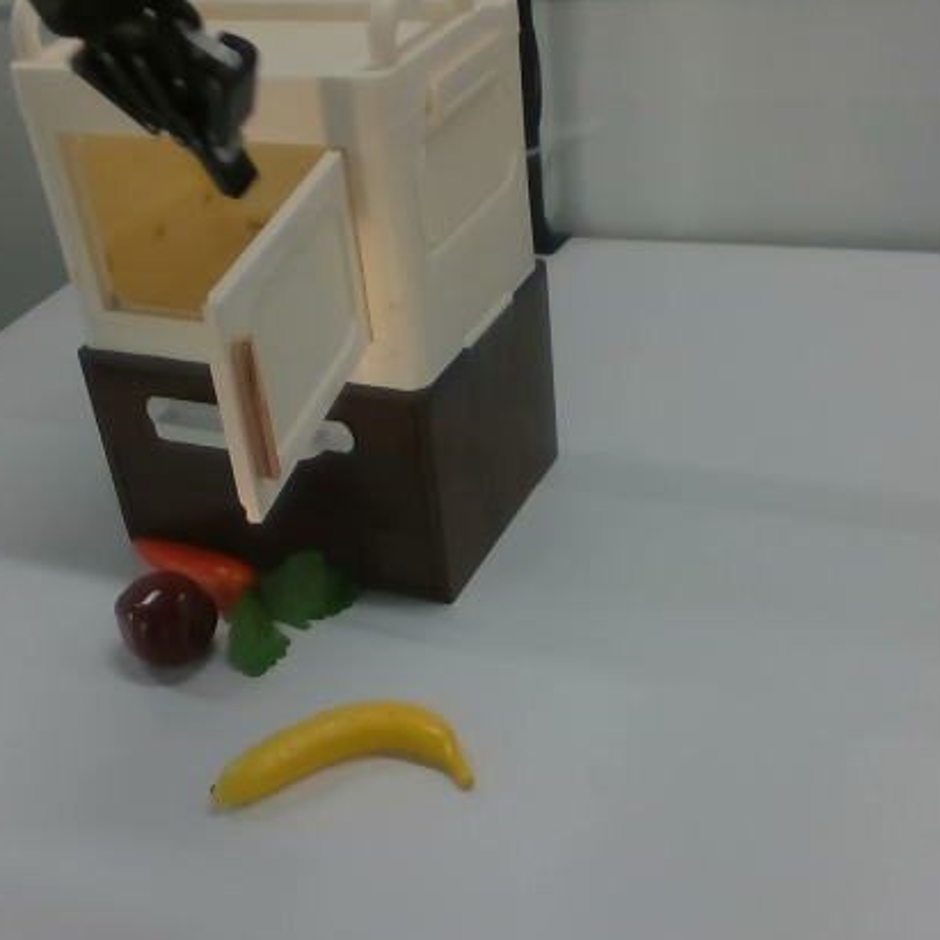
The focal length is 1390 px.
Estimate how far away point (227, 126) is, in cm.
70.5
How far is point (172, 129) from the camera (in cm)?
74.1
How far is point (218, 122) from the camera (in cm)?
70.6
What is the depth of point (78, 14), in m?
0.65
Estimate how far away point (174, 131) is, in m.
0.74
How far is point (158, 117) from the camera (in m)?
0.74
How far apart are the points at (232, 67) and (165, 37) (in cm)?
3.5
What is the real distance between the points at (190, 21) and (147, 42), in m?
0.03
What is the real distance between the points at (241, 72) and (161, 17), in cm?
4.5
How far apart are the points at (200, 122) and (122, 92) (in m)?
0.05
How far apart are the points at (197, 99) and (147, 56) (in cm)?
4.0
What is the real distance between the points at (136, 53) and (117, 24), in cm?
2.8
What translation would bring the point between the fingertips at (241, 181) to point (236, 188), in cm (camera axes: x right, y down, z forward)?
-0.2, 0.6, -1.1
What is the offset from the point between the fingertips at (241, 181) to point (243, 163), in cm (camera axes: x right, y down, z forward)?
0.3, -0.5, -2.1
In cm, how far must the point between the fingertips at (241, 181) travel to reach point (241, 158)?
2.4
